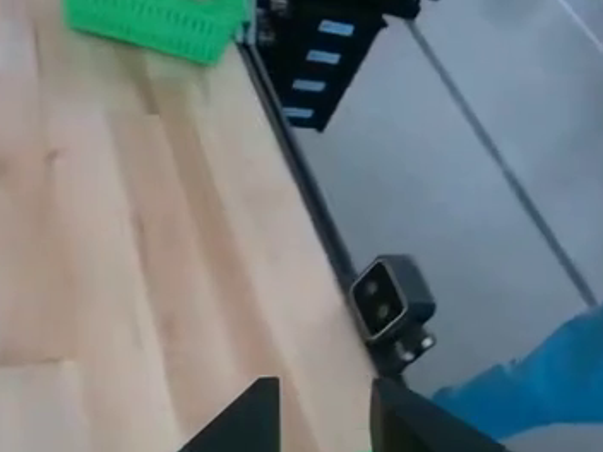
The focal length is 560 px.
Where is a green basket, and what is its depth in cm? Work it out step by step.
Pixel: (179, 24)
Edges: (71, 27), (237, 27)
Span in pixels = 237 - 71 = 166 px
Real span ~ 13.8 cm
Distance from the camera = focal length * real span / span in pixels = 560 * 13.8 / 166 = 46.6 cm
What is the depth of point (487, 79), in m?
2.669
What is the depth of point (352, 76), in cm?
74.5
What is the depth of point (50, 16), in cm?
45.6
